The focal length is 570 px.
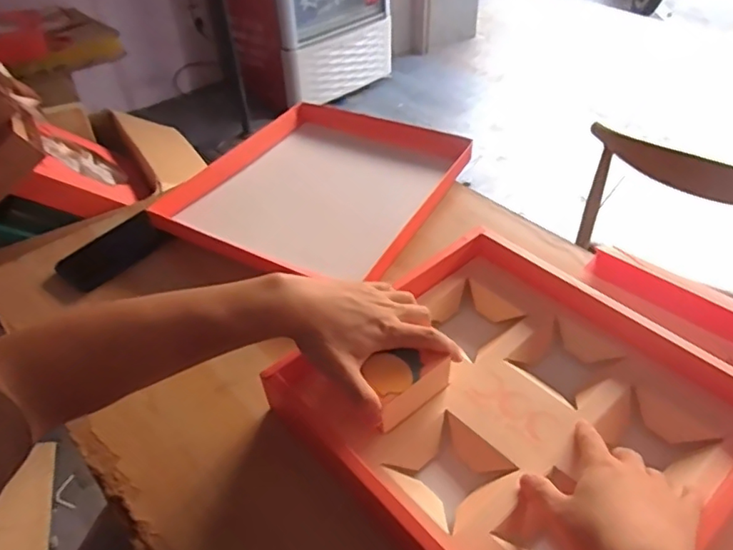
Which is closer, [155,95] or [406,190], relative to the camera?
[406,190]

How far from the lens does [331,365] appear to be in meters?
0.494

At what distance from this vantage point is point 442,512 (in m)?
0.469

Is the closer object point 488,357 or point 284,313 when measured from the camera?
point 284,313

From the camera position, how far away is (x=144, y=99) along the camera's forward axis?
8.731 feet

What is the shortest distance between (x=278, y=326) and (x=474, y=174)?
1.886 m

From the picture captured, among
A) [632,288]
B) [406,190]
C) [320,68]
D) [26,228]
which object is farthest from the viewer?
[320,68]

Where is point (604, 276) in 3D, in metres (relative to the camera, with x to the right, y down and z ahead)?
(0.290, 0.002, 0.684)

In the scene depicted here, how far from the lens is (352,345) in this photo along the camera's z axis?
1.639 ft

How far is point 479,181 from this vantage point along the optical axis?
2.216 metres

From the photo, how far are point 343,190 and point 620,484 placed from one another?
713 millimetres

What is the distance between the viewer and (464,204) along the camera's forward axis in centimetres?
83.0

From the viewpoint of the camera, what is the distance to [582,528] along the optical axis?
0.372m

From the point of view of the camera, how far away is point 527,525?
46.3cm

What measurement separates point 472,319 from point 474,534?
258 mm

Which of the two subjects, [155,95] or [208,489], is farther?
[155,95]

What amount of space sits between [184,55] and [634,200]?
6.967ft

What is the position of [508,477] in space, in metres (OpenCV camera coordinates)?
(0.123, 0.176, 0.488)

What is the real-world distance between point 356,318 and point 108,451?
0.916ft

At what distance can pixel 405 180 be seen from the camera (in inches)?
39.91

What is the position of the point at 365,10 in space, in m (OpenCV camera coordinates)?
(-0.002, -1.246, 2.679)

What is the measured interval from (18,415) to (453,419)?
0.356 meters

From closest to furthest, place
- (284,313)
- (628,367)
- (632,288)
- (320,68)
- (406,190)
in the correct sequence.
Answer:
(284,313) < (628,367) < (632,288) < (406,190) < (320,68)
